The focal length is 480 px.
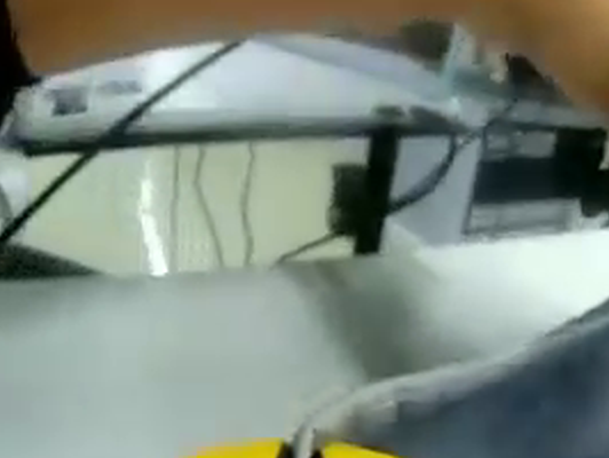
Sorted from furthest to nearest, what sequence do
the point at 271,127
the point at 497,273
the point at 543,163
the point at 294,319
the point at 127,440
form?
the point at 543,163 → the point at 497,273 → the point at 294,319 → the point at 271,127 → the point at 127,440

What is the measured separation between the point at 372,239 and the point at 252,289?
241mm

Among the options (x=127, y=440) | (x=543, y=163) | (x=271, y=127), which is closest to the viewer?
(x=127, y=440)

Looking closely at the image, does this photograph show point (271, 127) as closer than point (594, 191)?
No

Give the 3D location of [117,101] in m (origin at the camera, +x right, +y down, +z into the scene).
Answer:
(-0.097, -0.066, 0.233)

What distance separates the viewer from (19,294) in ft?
0.885

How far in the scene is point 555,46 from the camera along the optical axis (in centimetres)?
15.6

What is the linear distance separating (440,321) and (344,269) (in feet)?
0.276

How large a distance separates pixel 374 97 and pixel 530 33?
0.464ft

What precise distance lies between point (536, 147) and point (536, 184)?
0.184 metres

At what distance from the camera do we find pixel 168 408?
211 millimetres

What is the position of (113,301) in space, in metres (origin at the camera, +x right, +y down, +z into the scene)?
(-0.118, 0.045, 0.282)

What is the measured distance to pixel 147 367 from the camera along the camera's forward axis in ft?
0.773

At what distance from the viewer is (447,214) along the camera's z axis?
207.0 cm

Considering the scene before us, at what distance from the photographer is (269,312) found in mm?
296

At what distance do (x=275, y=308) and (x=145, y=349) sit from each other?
0.088 m

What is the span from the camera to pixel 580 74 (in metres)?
0.159

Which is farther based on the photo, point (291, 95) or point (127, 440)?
point (291, 95)

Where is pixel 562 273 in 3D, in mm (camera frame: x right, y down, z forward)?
(231, 40, 391)

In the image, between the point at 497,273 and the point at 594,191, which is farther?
the point at 497,273

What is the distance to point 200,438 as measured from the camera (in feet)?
0.648

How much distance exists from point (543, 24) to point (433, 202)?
80.29 inches

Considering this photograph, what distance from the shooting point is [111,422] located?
0.197 meters
